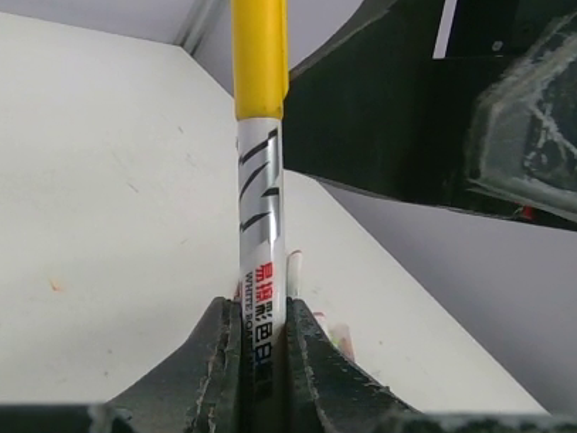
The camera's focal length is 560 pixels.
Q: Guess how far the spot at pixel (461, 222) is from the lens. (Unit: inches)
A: 26.0 in
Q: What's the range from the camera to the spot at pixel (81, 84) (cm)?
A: 56.9 cm
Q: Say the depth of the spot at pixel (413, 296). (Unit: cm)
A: 61.5 cm
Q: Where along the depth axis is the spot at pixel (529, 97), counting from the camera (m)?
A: 0.097 m
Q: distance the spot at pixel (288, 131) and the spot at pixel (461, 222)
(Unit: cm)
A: 55.7 cm
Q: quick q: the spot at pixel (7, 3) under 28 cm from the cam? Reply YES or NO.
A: NO
